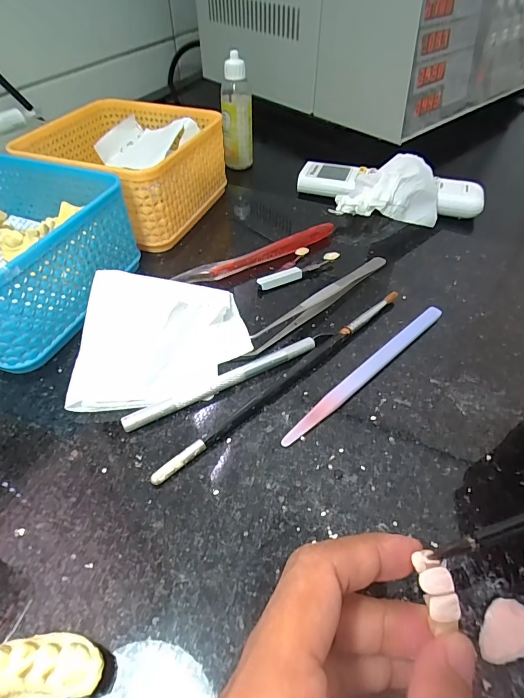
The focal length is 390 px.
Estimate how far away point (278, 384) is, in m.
0.220
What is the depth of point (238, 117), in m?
0.399
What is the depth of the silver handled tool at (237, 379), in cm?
22.1
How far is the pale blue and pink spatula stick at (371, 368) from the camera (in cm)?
22.7
